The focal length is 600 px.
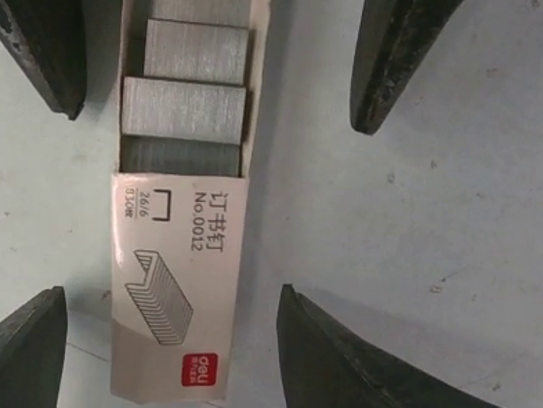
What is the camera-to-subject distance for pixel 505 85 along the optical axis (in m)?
0.153

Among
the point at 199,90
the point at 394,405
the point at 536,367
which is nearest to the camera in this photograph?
the point at 394,405

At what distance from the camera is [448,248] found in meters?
0.163

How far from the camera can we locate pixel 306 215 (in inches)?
6.04

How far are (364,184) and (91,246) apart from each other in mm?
70

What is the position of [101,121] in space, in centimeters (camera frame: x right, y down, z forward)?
(-4.0, -2.0, 13.8)

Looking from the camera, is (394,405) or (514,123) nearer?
(394,405)

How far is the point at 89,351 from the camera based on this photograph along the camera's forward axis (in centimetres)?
15.3

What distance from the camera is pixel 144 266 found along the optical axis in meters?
0.128

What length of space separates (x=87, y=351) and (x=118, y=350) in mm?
26

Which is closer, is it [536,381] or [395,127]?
[395,127]

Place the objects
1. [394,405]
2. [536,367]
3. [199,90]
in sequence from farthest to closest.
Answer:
[536,367]
[199,90]
[394,405]

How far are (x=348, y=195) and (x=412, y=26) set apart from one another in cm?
6.1

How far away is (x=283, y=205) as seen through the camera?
0.152m

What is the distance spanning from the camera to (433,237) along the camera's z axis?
161 millimetres

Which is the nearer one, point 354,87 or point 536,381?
point 354,87

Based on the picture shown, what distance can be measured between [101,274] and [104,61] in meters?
0.053

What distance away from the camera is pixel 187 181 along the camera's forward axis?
127mm

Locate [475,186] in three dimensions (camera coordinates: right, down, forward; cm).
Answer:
(5.0, -0.4, 15.9)

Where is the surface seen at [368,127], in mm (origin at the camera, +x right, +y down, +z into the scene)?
(19, -15, 126)

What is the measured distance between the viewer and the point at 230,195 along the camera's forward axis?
13.0cm

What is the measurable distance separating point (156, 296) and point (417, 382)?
61 mm

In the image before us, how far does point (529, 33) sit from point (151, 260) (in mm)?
102
